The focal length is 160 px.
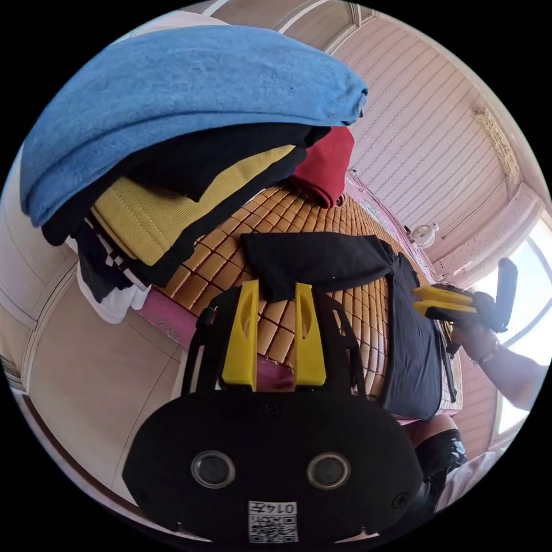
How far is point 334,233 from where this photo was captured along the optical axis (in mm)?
372

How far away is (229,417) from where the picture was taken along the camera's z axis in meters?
0.04

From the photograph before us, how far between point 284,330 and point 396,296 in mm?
398

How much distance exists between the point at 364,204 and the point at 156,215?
113.7cm

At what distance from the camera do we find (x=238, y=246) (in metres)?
0.22

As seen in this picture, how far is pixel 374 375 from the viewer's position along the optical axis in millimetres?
223

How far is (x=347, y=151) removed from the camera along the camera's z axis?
1.194ft

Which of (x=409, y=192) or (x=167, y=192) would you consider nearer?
(x=167, y=192)

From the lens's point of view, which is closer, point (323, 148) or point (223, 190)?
point (223, 190)

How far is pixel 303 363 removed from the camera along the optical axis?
0.07 metres

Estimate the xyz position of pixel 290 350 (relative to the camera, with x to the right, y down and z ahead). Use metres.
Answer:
(0.017, 0.082, 0.187)

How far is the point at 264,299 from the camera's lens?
0.670 feet

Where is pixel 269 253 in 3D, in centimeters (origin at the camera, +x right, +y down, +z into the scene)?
(-1.0, -4.2, 23.6)

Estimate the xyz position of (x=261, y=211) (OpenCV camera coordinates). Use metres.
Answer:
(-0.028, -0.135, 0.289)

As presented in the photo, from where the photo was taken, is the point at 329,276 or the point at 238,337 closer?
the point at 238,337

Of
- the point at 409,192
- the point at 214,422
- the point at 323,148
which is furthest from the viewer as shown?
the point at 409,192

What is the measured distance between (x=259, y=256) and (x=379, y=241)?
485 mm

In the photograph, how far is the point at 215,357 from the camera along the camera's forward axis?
67 millimetres

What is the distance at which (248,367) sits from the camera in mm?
65

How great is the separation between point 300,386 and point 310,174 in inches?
16.24

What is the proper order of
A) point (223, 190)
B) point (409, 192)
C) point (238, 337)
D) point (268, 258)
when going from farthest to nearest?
1. point (409, 192)
2. point (268, 258)
3. point (223, 190)
4. point (238, 337)

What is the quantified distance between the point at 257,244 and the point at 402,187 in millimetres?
2015

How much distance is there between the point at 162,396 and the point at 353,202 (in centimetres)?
121.8
